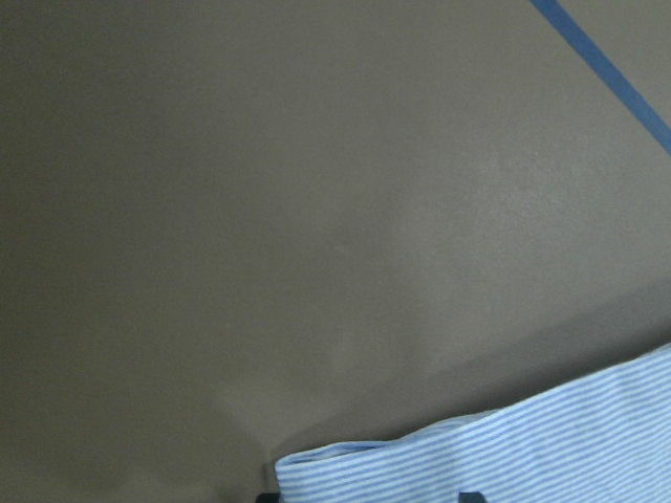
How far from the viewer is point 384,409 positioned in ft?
0.582

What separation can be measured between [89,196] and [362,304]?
0.317ft

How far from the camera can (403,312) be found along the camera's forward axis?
7.14 inches

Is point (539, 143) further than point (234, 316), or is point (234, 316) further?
point (539, 143)

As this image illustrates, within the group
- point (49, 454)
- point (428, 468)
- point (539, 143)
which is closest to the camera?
point (49, 454)

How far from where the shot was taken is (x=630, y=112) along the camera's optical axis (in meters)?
0.219

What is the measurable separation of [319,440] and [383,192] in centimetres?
9.2

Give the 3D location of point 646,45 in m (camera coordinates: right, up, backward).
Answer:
(0.144, 0.097, -0.224)

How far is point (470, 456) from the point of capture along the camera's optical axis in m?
0.171

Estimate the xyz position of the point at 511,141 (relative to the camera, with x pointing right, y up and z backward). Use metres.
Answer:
(0.072, 0.046, -0.199)

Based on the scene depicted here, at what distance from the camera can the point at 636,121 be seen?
0.723 ft

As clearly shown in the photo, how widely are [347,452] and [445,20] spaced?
0.546 ft

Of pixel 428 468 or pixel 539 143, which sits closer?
pixel 428 468

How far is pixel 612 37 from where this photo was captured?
8.61 inches

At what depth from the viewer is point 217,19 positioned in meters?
0.165

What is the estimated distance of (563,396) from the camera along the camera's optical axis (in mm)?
186

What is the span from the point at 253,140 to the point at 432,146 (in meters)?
0.069

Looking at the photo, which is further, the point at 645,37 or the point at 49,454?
the point at 645,37

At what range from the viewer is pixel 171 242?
15.8 centimetres

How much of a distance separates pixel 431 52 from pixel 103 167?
127 mm

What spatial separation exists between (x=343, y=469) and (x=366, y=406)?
24mm

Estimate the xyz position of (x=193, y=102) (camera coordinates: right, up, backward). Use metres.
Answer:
(-0.047, 0.051, -0.162)

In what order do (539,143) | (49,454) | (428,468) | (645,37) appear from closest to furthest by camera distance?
(49,454)
(428,468)
(539,143)
(645,37)
